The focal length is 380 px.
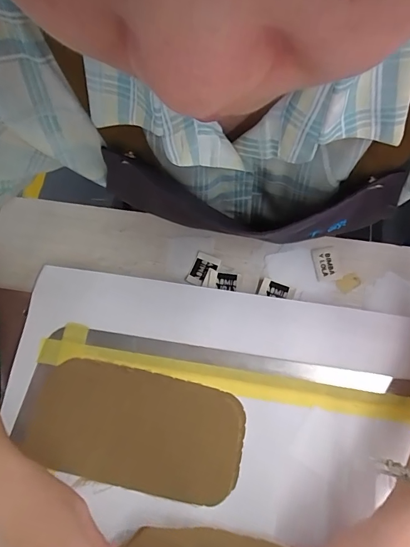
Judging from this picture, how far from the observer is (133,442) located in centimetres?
35.9

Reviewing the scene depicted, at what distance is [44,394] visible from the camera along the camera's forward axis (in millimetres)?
371

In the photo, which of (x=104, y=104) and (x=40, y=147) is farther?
(x=40, y=147)

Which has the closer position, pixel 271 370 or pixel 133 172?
pixel 133 172

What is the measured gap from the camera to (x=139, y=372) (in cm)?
37.5

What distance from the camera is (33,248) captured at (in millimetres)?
437

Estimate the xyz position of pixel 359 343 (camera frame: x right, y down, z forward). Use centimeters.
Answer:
(15.7, 7.1, 39.2)

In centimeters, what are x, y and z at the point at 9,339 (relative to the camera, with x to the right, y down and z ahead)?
(-21.8, 7.3, 42.4)

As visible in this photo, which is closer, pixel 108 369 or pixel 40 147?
pixel 40 147

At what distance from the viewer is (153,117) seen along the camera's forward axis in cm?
22.8

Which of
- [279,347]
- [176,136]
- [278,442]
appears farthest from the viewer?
[279,347]

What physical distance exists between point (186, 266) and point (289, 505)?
0.813ft

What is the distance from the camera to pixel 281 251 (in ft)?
1.398

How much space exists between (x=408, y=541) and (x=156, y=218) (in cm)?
36.0

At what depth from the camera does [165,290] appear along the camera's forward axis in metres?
0.419

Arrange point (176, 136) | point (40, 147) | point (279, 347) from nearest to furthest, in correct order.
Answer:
point (176, 136) → point (40, 147) → point (279, 347)

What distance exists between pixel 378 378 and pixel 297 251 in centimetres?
15.3

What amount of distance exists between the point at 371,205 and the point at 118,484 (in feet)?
1.077

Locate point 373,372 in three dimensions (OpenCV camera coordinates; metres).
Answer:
(0.167, 0.098, 0.382)

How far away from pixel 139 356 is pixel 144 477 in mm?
107

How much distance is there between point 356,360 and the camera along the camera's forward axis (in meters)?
0.388

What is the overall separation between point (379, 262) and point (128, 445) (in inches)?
12.56

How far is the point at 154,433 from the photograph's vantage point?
1.186ft
